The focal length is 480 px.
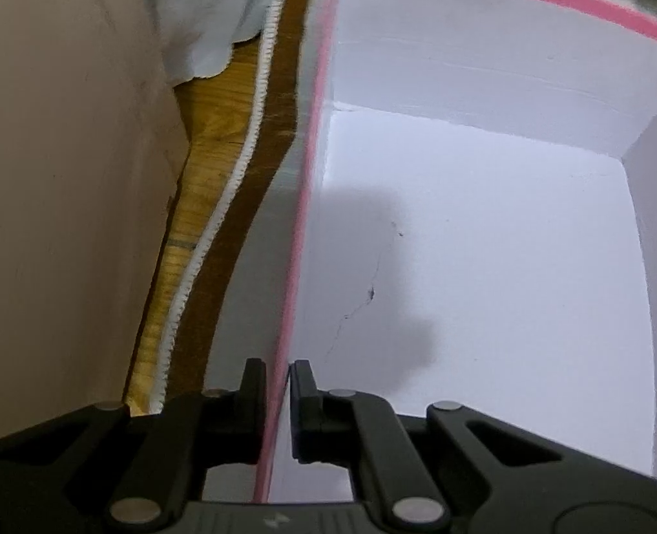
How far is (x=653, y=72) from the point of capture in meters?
0.20

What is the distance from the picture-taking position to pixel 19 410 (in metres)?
0.12

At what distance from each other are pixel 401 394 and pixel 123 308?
128 mm

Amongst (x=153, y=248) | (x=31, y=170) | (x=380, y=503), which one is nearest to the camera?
(x=380, y=503)

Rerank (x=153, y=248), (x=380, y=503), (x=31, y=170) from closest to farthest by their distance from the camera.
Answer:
(x=380, y=503), (x=31, y=170), (x=153, y=248)

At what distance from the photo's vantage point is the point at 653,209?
236 millimetres

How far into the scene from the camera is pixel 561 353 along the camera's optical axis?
0.22 metres

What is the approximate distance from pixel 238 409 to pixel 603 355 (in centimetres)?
20.4

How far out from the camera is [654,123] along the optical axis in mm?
231

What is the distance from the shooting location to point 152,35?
18.1 centimetres

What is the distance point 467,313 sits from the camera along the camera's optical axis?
22.6 centimetres

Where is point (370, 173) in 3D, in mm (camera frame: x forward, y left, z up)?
(252, -23, 49)

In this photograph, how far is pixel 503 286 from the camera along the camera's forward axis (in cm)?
23.2

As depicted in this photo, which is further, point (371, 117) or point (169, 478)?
point (371, 117)

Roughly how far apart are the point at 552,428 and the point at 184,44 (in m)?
0.29

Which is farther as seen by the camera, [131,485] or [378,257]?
[378,257]

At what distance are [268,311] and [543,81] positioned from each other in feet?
0.61

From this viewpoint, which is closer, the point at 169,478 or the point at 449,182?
the point at 169,478

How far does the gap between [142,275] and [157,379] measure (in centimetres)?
4.9

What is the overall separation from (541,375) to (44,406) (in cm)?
21.4

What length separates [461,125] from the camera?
0.27 meters

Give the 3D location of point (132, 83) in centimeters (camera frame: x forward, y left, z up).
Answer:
(17.2, 7.7, 7.3)

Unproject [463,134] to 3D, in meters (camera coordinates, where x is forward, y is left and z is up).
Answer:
(0.265, -0.079, 0.075)
